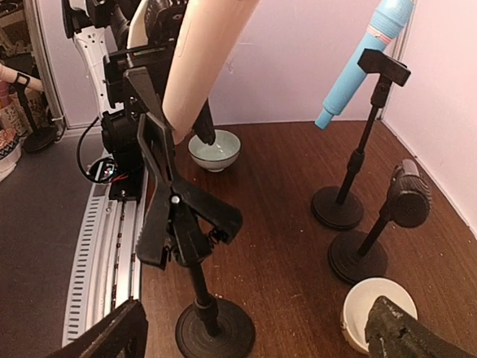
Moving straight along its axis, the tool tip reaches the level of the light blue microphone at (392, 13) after 26.4 centimeters.
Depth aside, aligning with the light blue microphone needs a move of 17.1 centimeters to the right and 15.4 centimeters up.
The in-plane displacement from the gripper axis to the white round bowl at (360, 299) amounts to 15.8 centimeters to the right and 23.1 centimeters down.
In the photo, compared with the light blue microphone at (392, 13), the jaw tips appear lower.
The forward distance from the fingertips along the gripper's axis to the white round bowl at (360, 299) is 18.6 centimeters.
